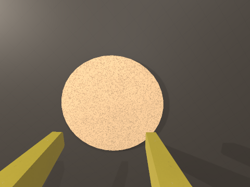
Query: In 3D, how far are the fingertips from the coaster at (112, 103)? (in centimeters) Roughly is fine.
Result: approx. 4 centimeters
